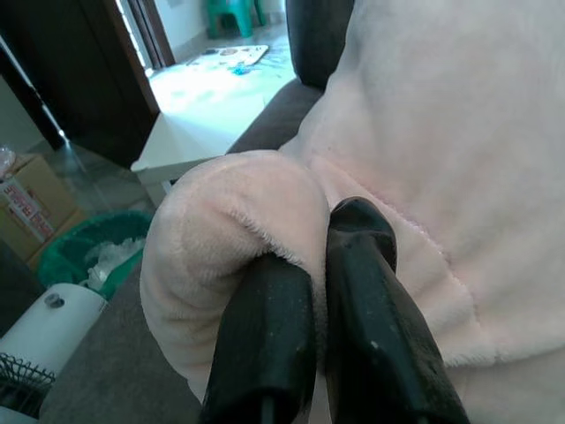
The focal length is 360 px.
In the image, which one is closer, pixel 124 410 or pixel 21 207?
pixel 124 410

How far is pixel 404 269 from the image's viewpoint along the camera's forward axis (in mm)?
97

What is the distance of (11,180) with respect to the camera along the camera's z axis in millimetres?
819

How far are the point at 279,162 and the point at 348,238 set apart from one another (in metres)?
0.023

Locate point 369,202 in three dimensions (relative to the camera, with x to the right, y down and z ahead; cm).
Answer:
(2.2, -0.2, 9.5)

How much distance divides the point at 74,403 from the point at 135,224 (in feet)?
2.319

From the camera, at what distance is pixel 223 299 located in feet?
0.254

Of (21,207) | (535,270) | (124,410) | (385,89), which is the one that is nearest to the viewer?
(535,270)

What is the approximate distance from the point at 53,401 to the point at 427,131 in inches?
12.04

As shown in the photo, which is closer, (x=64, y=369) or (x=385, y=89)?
(x=385, y=89)

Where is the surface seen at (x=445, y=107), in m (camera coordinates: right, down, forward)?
(0.048, -0.030, 0.107)

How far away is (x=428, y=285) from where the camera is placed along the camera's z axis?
9.5 cm

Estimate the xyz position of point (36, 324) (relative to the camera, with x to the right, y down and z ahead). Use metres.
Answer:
(-0.323, 0.151, 0.463)

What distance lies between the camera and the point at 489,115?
0.104m

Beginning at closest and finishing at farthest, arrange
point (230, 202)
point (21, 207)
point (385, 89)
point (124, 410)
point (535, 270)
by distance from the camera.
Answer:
point (230, 202)
point (535, 270)
point (385, 89)
point (124, 410)
point (21, 207)

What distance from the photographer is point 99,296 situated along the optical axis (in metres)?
0.533

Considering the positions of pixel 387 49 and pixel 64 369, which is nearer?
pixel 387 49

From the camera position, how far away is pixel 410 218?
102mm

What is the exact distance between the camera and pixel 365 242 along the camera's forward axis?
0.074m

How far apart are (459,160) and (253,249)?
2.73 inches

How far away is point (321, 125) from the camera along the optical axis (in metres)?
0.125

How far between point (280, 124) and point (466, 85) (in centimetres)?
43.0

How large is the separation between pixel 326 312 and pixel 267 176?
3.0 centimetres
